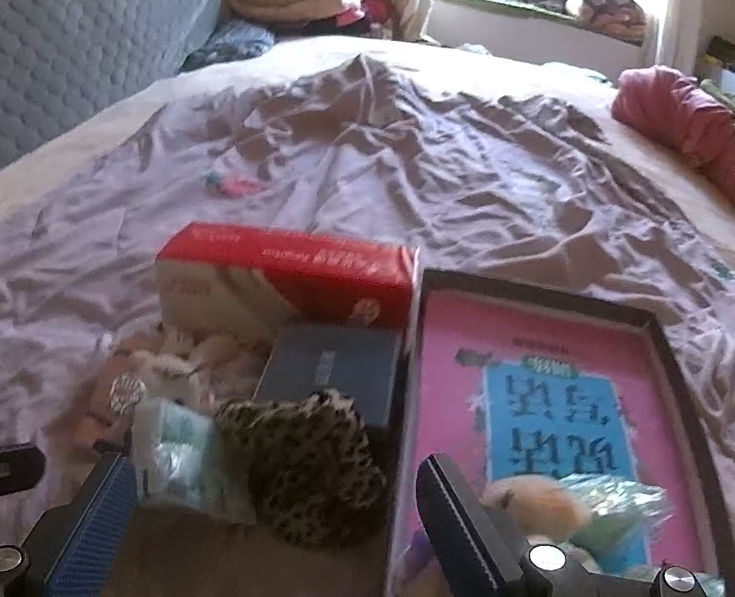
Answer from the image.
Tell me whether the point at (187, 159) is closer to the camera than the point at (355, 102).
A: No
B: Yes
B: Yes
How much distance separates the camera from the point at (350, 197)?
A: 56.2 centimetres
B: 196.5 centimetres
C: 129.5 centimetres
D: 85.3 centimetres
A: 56.2 centimetres
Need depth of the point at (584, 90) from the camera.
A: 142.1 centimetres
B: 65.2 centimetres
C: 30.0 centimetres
A: 142.1 centimetres
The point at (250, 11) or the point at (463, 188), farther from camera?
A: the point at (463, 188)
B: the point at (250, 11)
B: the point at (250, 11)
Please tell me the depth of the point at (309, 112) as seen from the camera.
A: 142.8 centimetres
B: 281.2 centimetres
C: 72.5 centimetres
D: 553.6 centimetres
C: 72.5 centimetres
